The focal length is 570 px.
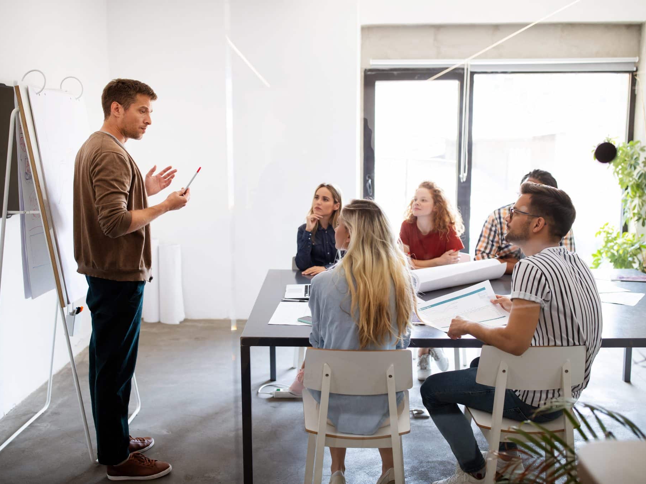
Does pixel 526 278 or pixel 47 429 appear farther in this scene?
pixel 47 429

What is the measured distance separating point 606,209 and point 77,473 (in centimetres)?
363

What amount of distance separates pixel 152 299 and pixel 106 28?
6.32ft

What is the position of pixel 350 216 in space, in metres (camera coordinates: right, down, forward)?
(0.09, -0.08, 1.82)

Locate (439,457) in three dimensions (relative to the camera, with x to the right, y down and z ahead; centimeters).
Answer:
(46, 86, 229)

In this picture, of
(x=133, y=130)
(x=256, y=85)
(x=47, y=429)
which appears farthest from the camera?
(x=256, y=85)

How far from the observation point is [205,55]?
4.00 metres

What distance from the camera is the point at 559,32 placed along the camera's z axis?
3910mm

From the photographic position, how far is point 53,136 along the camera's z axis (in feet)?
7.52

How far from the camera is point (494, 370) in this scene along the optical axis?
163cm

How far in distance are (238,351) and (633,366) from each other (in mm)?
2161

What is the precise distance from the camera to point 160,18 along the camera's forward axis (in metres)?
3.95

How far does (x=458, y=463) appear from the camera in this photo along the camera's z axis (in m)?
1.91

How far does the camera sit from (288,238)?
368 cm

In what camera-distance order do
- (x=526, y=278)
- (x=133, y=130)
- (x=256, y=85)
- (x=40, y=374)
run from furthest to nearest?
(x=256, y=85)
(x=40, y=374)
(x=133, y=130)
(x=526, y=278)

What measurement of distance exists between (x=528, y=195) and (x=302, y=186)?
216 centimetres

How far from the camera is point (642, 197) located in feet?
12.2

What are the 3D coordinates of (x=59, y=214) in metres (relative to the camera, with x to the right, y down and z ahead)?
(-1.04, -0.11, 2.23)

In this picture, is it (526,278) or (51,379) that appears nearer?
(526,278)

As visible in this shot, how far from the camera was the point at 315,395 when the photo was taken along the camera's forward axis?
5.78 ft

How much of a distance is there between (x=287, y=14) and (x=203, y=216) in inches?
60.8

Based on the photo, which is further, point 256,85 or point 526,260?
point 256,85

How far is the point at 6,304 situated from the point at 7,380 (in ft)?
1.17
